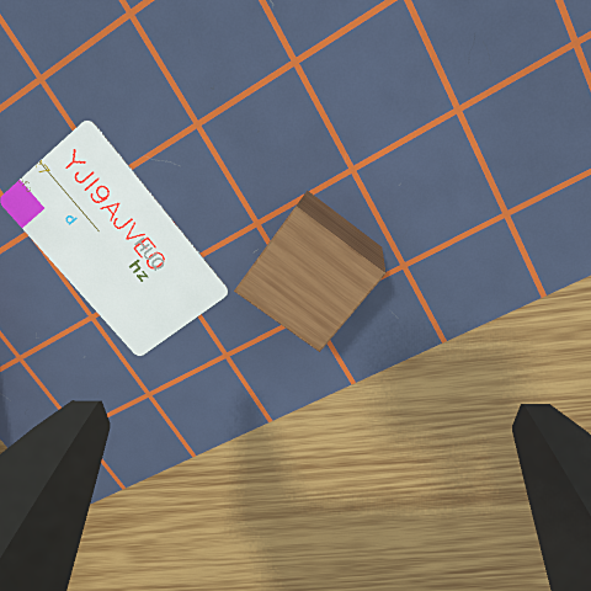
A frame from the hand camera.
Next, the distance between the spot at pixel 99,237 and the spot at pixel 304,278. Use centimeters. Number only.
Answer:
9.6
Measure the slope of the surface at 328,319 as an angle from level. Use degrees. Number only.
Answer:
0
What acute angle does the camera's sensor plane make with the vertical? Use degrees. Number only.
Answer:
69
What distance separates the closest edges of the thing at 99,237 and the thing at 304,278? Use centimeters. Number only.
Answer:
1.6
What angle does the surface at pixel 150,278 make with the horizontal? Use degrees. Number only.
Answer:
0
